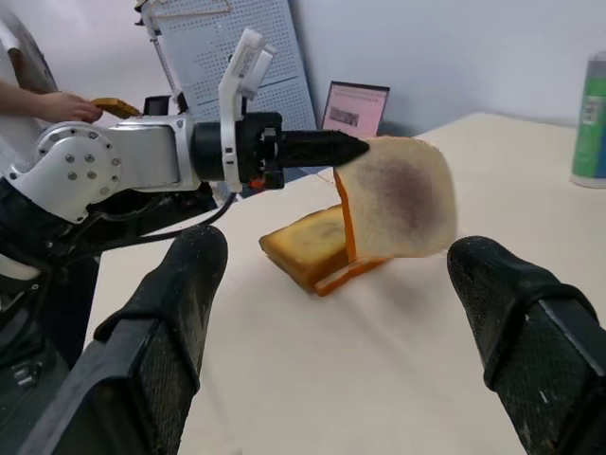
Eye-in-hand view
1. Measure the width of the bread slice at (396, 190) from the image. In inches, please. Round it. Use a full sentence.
Measured across, the bread slice at (396, 190) comes to 4 inches.
